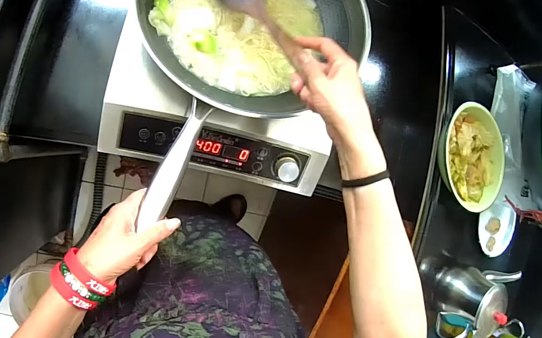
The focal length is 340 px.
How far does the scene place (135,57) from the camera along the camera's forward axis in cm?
44.6

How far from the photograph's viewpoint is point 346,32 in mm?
514

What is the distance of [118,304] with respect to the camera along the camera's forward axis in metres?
0.346

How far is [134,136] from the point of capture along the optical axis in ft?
1.547

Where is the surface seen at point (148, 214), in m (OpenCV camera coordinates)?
(-0.130, 0.046, 0.346)

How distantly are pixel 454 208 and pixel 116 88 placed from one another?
29.59 inches

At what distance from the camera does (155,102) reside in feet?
1.518

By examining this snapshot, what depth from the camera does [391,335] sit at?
0.983ft

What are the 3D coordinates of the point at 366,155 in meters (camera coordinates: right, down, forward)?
(0.091, -0.015, 0.321)

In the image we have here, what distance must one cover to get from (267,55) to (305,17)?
10.1 centimetres

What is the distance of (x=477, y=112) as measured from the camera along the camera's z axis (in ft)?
1.878

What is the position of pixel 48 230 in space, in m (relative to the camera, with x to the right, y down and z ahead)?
(-0.767, 0.186, 0.995)

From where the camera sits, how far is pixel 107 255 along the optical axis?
281mm

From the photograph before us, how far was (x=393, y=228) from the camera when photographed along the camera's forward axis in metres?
0.324
